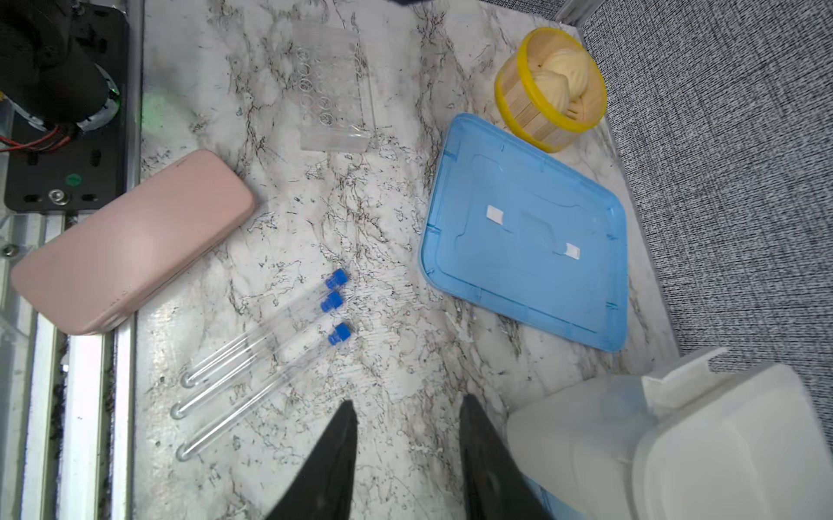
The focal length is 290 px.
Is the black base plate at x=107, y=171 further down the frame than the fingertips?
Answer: no
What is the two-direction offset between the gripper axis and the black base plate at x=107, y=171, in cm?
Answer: left: 25.8 centimetres, up: 3.0 centimetres
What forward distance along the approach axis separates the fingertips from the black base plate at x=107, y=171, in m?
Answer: 0.199 metres
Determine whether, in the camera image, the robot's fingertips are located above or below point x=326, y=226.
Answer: below
